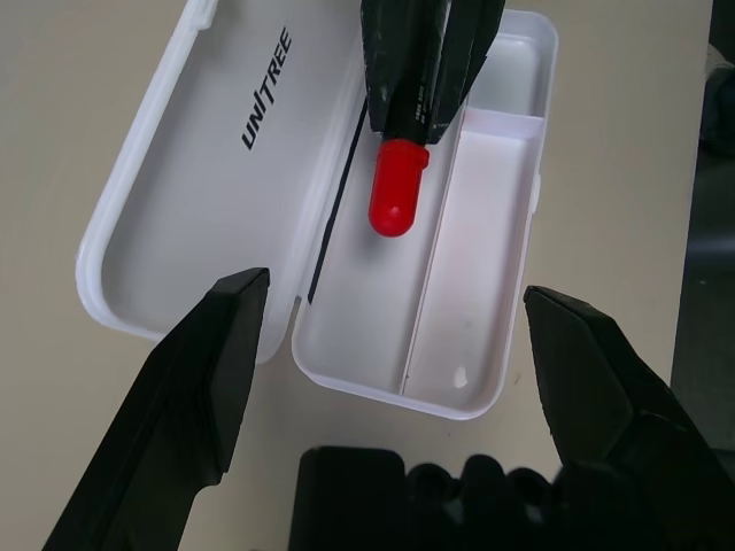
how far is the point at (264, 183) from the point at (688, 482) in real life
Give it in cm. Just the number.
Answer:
15.6
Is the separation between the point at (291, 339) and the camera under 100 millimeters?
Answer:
no
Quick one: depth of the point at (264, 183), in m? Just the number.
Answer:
0.177
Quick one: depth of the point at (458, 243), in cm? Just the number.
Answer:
20.1
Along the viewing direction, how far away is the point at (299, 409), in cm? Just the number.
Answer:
18.8
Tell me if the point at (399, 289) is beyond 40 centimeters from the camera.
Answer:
no
